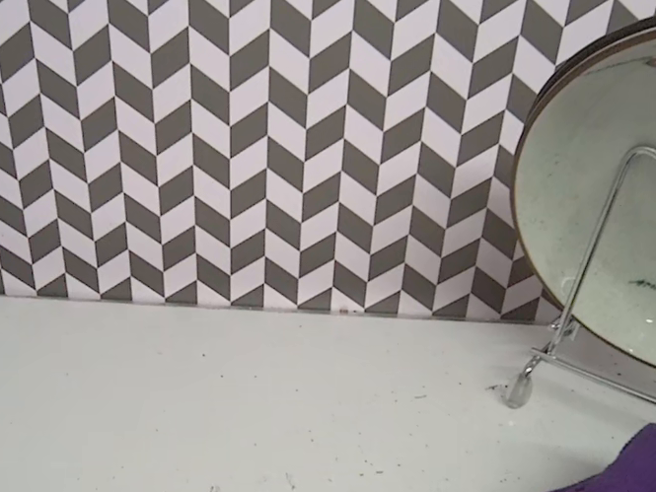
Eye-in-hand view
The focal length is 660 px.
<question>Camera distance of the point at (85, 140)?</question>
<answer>44.3 cm</answer>
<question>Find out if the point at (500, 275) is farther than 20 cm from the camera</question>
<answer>yep</answer>
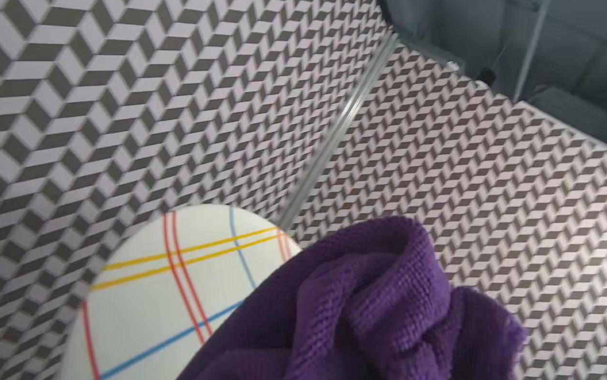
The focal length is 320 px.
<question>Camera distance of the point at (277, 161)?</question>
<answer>78.2 cm</answer>
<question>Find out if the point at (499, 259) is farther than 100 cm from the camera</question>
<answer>nope</answer>
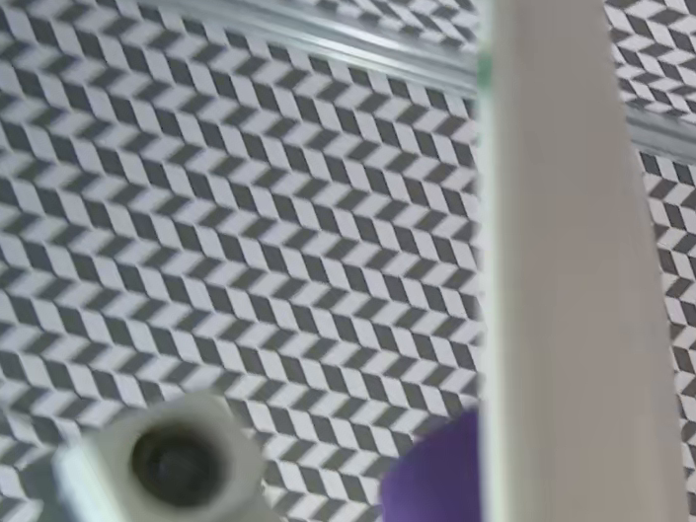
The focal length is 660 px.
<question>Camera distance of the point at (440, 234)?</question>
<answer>74.9 cm</answer>
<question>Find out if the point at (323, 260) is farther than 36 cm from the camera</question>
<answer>yep</answer>
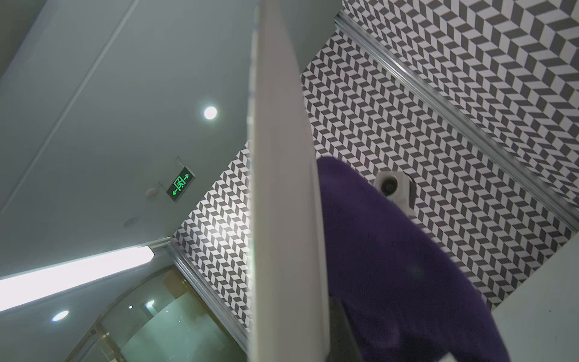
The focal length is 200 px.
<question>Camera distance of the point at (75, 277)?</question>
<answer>49.0 cm</answer>
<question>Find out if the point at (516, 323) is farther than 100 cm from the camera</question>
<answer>nope</answer>
